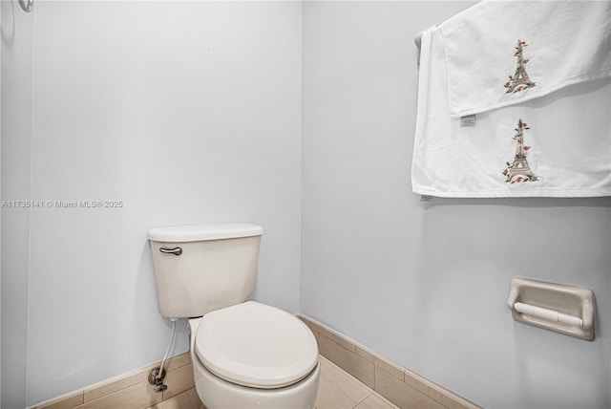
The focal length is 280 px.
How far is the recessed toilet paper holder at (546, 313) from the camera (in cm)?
71.5
